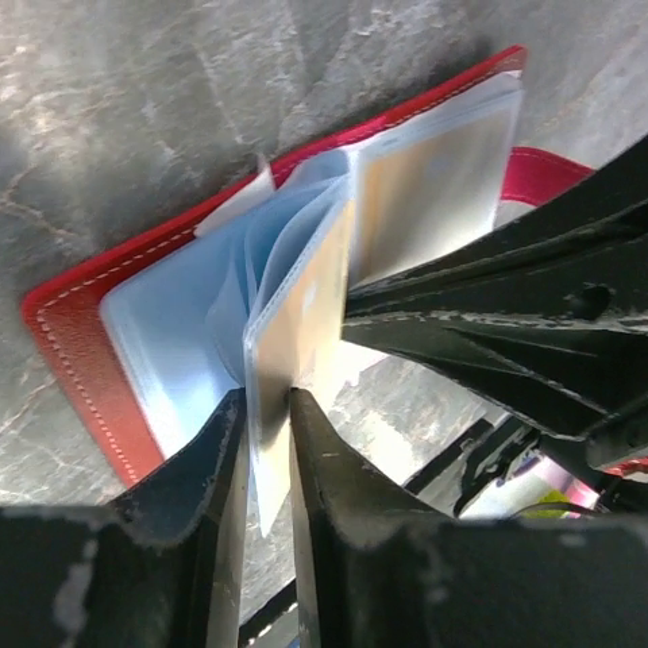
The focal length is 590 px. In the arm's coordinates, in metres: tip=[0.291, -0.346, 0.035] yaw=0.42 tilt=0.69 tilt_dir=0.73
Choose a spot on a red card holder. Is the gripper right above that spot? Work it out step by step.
Red card holder: pixel (62, 303)
Going straight down, the gripper lands at: (225, 358)
Error right in the image: about -0.037 m
Error up in the image: about 0.034 m
Image right, in the arm's axes = (cos(yaw), sin(yaw)) = (cos(0.42), sin(0.42)) = (0.913, 0.408)
Image up, in the arm's axes = (-sin(yaw), cos(yaw)) = (-0.408, 0.913)
Move = error right * image right + error up * image up = -0.037 * (0.913, 0.408) + 0.034 * (-0.408, 0.913) = (-0.048, 0.016) m
Target = tip + move = (0.291, -0.346) + (-0.048, 0.016) = (0.243, -0.330) m
Distance to move = sqrt((-0.048)^2 + 0.016^2) = 0.051 m
Lined up (within 0.02 m)? 0.051 >= 0.02, so no
